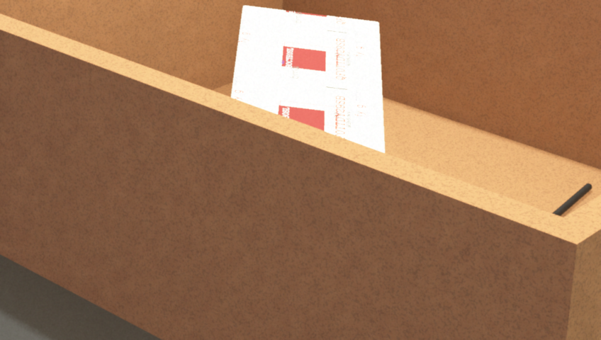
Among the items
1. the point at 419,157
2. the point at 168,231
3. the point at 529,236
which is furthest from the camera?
the point at 419,157

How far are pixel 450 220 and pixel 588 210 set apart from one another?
0.047 metres

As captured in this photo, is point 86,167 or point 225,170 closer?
point 225,170

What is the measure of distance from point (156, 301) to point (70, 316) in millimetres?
48

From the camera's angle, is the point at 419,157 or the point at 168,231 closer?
the point at 168,231

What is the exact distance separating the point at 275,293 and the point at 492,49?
30.1cm

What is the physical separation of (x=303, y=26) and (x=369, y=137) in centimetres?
10.0

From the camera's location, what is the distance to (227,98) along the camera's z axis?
0.558 meters

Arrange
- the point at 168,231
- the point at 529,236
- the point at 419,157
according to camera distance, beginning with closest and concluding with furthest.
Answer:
the point at 529,236
the point at 168,231
the point at 419,157

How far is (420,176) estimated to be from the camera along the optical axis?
495mm

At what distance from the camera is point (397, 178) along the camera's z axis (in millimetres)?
494

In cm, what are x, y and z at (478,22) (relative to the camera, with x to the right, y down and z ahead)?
(10.2, -8.5, 80.8)

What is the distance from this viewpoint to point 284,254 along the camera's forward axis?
0.547 meters

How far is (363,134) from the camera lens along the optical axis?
604 millimetres

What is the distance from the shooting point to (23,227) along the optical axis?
26.23 inches

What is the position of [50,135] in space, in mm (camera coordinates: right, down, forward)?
(-112, -15, 628)

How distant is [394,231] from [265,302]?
8.3cm

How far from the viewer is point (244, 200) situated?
21.75 inches

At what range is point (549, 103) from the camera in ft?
2.597

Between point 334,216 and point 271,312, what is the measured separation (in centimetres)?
6.2

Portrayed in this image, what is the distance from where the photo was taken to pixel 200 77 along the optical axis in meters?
0.869

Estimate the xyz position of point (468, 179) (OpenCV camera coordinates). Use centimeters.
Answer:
(9.2, 0.5, 76.8)
